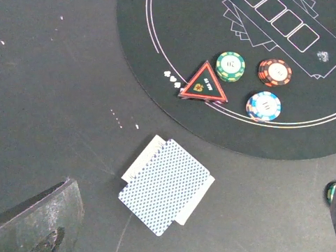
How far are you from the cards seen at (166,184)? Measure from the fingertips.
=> 219 mm in a straight line.
